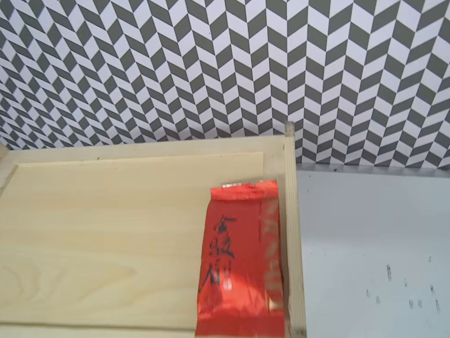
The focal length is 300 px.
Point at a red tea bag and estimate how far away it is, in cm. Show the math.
Position in the image: (239, 300)
Edge pixels: (240, 335), (243, 183)
Apparent size = sqrt((243 - 240)**2 + (335 - 183)**2) = 152 px
Physical size ~ 9.9 cm
Distance from the camera = focal length * physical size / apparent size = 300 * 9.9 / 152 = 19.5 cm
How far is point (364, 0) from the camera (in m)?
0.341
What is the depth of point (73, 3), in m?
0.399
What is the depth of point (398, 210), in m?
0.457
